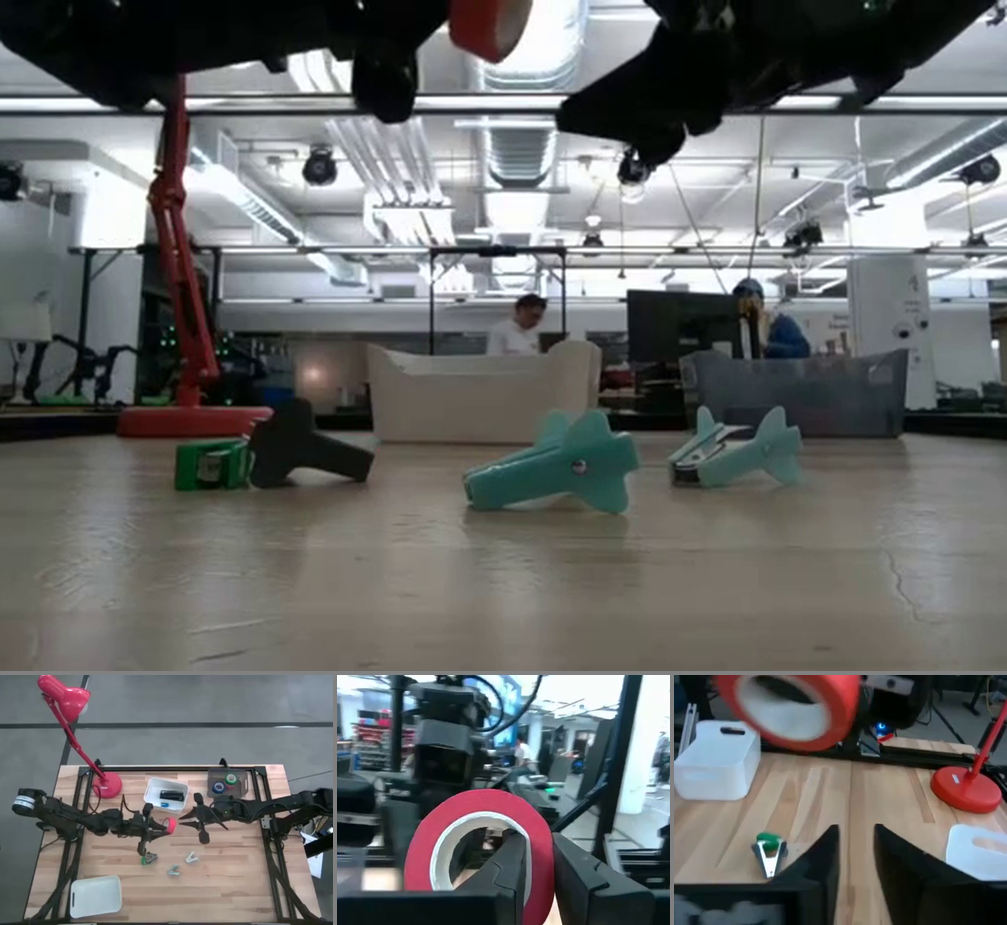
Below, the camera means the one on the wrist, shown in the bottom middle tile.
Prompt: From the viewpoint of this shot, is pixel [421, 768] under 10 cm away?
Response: No

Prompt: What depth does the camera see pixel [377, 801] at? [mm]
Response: 207

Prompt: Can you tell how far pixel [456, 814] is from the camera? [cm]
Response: 10.4

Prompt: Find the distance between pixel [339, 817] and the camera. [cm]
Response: 20.2

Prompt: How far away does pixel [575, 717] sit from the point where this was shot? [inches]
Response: 177.9

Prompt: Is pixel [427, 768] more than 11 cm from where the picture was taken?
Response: Yes

